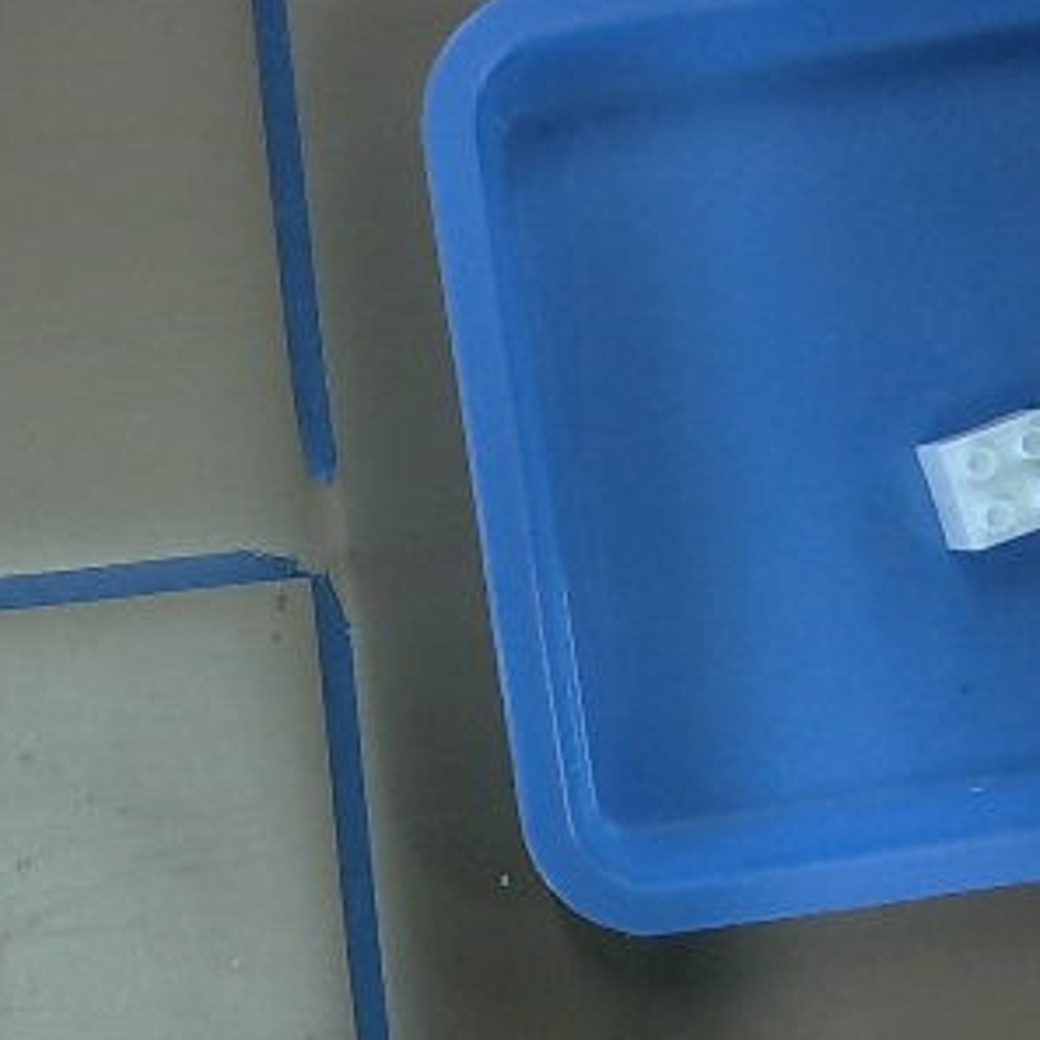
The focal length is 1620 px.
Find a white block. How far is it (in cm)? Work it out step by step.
Pixel: (999, 477)
Edges: (981, 429), (1017, 539)
Span in pixels = √((1017 − 981)² + (539 − 429)²) = 116 px
Actual span ≈ 3.3 cm
Distance = focal length × actual span ÷ span in pixels = 1620 × 3.3 ÷ 116 = 46.1 cm
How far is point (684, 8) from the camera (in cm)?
43.8
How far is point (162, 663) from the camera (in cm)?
48.8
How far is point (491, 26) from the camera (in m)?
0.439
